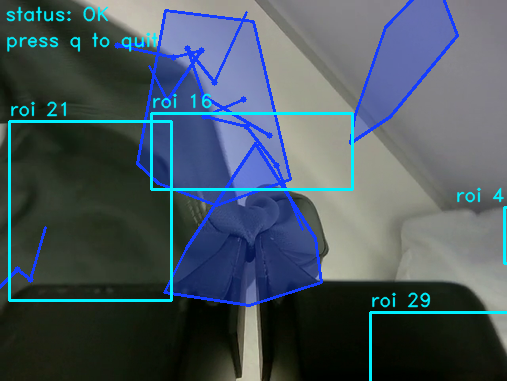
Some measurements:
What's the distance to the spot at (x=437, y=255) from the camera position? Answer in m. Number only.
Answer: 0.402
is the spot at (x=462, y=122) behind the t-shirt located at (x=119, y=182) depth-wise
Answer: yep
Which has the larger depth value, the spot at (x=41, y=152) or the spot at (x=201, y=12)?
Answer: spot at (x=201, y=12)
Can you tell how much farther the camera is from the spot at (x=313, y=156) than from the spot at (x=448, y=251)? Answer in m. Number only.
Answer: 0.122
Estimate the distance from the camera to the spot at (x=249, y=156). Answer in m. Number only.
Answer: 0.500
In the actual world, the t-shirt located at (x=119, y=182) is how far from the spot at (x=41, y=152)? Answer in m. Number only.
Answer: 0.070
